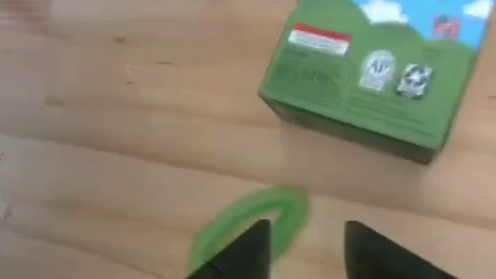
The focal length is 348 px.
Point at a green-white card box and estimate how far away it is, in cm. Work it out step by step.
Location: (375, 71)
Edge pixels: (290, 15), (469, 75)
Apparent size = √((469 − 290)² + (75 − 15)²) = 189 px
Physical size ≈ 7.2 cm
Distance = focal length × physical size / apparent size = 348 × 7.2 / 189 = 13.3 cm
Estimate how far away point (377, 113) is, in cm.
12.6
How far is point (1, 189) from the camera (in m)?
0.21
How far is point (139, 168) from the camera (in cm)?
18.5
